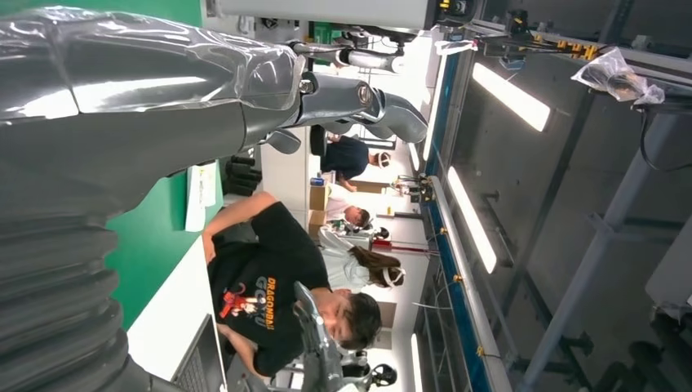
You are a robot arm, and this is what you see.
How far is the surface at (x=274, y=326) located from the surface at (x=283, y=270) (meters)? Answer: 0.217 m
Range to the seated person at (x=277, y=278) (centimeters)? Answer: Close to 139.2 cm.
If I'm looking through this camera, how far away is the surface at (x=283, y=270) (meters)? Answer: It's about 1.398 m away.
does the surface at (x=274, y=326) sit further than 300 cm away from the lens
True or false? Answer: false
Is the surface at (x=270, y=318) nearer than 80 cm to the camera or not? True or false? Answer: false
